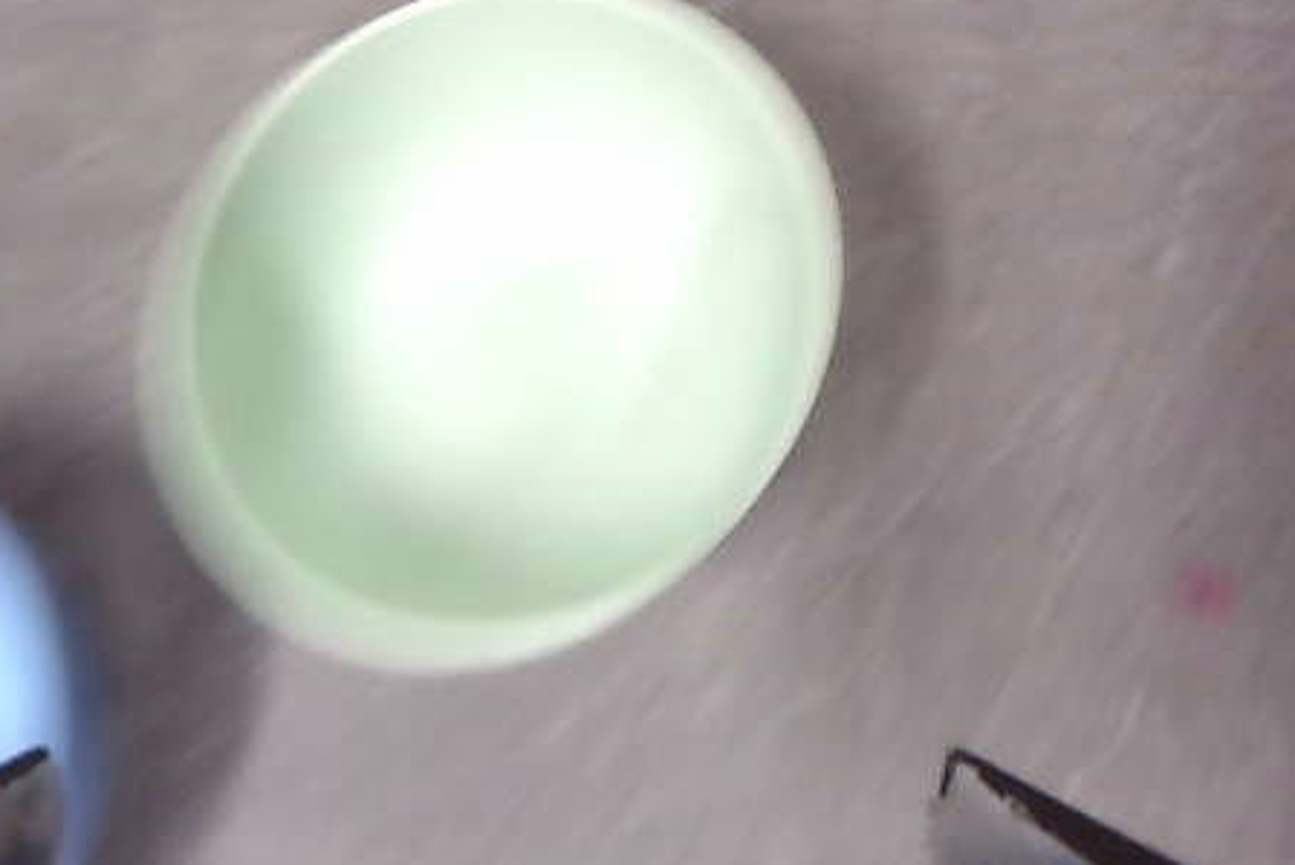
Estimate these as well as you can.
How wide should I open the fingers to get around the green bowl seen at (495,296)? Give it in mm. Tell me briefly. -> roughly 171mm
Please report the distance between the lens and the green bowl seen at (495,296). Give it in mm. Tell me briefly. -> Approximately 305mm.
